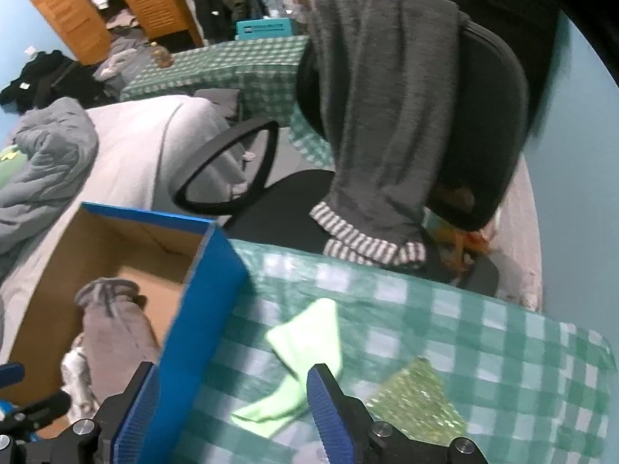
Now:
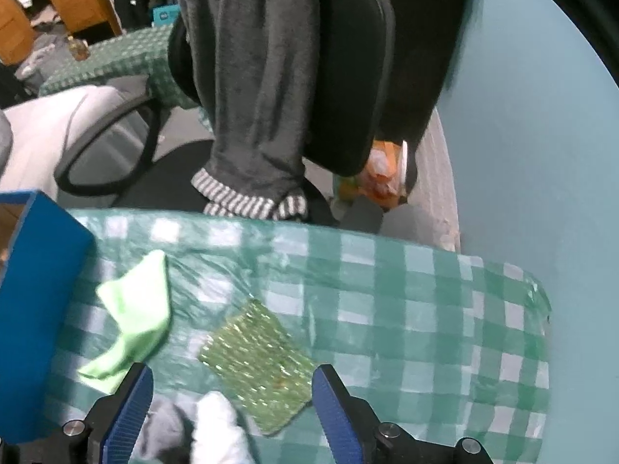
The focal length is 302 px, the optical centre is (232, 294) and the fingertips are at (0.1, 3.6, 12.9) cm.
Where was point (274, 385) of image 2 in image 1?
[428, 434]
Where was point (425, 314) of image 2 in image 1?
[535, 374]
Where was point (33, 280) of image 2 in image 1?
[198, 318]
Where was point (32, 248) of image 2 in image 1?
[204, 281]
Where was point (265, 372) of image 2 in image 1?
[423, 422]
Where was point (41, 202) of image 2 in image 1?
[218, 234]
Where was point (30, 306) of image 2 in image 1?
[191, 345]
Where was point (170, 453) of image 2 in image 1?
out of view
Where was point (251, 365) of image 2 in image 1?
[413, 416]
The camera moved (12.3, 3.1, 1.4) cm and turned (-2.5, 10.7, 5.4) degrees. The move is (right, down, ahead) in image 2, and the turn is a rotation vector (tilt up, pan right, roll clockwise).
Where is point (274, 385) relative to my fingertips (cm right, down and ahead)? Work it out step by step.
Match in image 1: (428, 434)
Lens distortion: too large to triangulate
Depth by eye ≈ 25.0 cm
Right of the camera ≈ 3.6 cm
Down from the camera ≈ 7.9 cm
From the fingertips = (right, down, depth) - fingertips = (3.6, 7.9, 25.0) - (0.1, 3.6, 12.9) = (3.5, 4.3, 12.1) cm
If I closed now, would that point be between the fingertips? no
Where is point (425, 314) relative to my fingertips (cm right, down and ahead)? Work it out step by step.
Match in image 1: (535, 374)
Lens distortion: too large to triangulate
Depth by eye ≈ 25.0 cm
Right of the camera ≈ 18.9 cm
Down from the camera ≈ 1.9 cm
From the fingertips = (right, down, depth) - fingertips = (18.9, 1.9, 25.0) - (0.1, 3.6, 12.9) = (18.8, -1.7, 12.1) cm
If I closed now, would that point be between the fingertips? no
